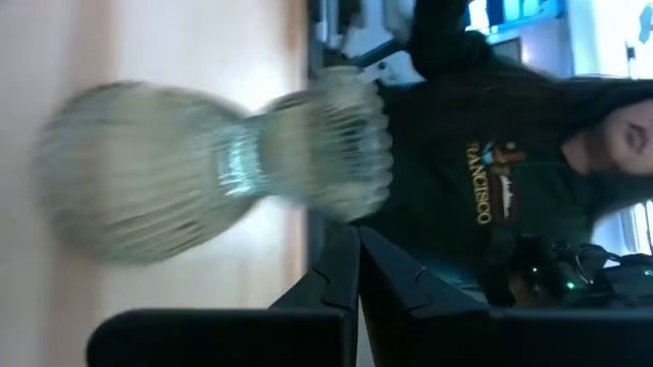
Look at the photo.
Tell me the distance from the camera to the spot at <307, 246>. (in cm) Estimated at 22.7 cm.
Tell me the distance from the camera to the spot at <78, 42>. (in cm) Estimated at 11.3 cm.
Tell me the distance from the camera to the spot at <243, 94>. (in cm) Estimated at 18.1 cm.
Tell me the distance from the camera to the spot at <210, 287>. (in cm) Estimated at 15.6 cm.
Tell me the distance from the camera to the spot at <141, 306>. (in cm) Estimated at 12.8 cm.
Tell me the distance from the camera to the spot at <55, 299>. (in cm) Estimated at 10.4 cm.
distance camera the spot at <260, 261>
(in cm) I'd say 18.7 cm.
